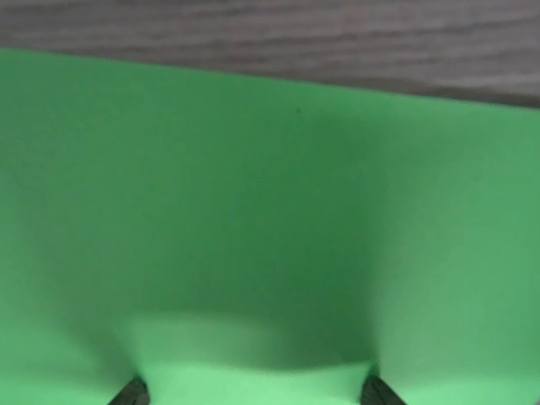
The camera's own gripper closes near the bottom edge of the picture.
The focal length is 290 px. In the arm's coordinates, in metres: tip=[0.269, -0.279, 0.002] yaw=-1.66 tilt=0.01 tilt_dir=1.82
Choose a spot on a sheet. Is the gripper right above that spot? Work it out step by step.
Sheet: pixel (231, 185)
Spot straight below the gripper: (247, 400)
Offset right in the image ≈ -0.004 m
Offset up in the image ≈ 0.068 m
Image right, in the arm's axes = (cos(yaw), sin(yaw)) = (cos(-1.66), sin(-1.66)) = (-0.089, -0.996)
Image up, in the arm's axes = (-sin(yaw), cos(yaw)) = (0.996, -0.089)
Move = offset right * image right + offset up * image up = -0.004 * (-0.089, -0.996) + 0.068 * (0.996, -0.089) = (0.068, -0.002) m
New position = tip + move = (0.269, -0.279) + (0.068, -0.002) = (0.337, -0.281) m
Distance to move = sqrt(0.068^2 + (-0.002)^2) = 0.068 m
Lined up (within 0.02 m)? 0.068 >= 0.02, so no
